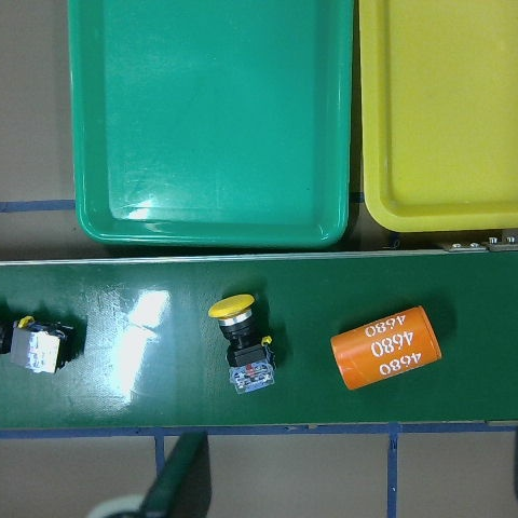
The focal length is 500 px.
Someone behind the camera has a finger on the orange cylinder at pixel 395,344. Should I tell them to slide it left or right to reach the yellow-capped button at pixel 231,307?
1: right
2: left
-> 2
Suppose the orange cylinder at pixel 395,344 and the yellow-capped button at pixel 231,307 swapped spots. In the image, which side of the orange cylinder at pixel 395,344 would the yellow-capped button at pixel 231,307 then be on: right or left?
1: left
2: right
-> 2
